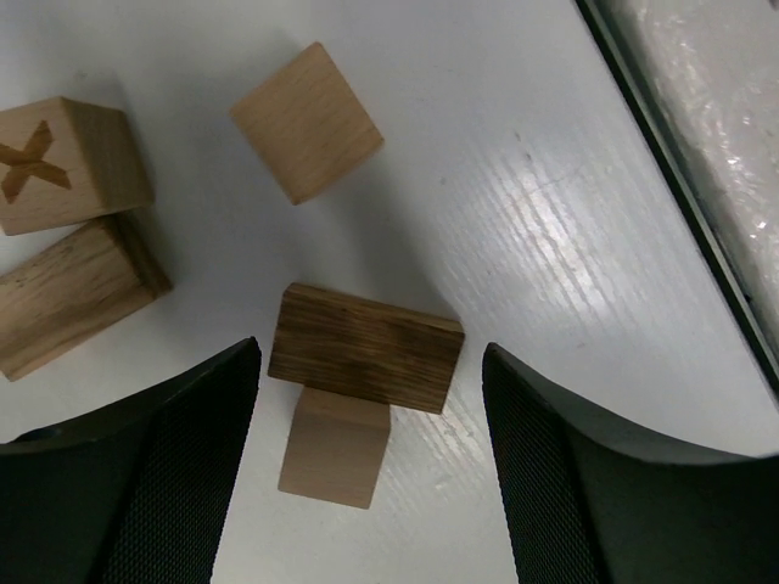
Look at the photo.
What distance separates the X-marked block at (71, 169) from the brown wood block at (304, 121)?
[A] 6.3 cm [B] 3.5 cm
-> A
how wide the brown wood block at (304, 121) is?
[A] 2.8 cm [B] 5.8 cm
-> A
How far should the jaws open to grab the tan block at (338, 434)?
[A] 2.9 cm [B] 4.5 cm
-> A
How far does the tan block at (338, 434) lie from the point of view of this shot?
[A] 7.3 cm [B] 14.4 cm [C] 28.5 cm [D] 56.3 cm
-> B
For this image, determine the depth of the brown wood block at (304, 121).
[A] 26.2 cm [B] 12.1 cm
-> B
